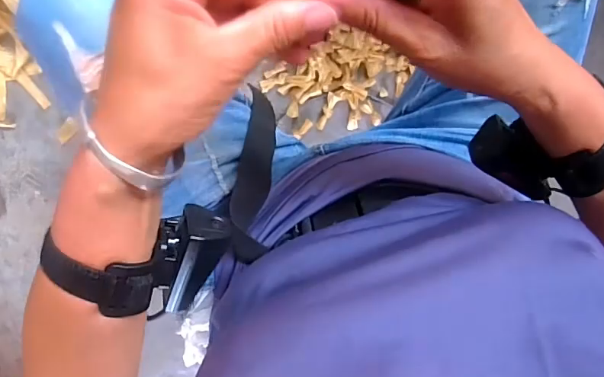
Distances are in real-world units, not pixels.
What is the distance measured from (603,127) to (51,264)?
0.308 m

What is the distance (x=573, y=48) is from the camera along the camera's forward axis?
34.4 cm

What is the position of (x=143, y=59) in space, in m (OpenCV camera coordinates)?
(-0.062, -0.052, 0.174)

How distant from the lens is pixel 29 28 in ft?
0.964

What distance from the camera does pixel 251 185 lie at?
0.380 m

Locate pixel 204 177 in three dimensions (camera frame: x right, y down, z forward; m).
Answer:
(-0.080, -0.009, 0.379)

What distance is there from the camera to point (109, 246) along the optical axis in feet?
0.702

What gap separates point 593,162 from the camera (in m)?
0.228

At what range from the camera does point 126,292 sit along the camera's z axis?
0.764 ft

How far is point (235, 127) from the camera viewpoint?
1.321 feet

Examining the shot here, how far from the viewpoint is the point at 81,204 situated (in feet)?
0.660

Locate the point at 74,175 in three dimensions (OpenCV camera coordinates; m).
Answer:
(-0.105, -0.007, 0.200)

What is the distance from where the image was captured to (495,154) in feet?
0.933
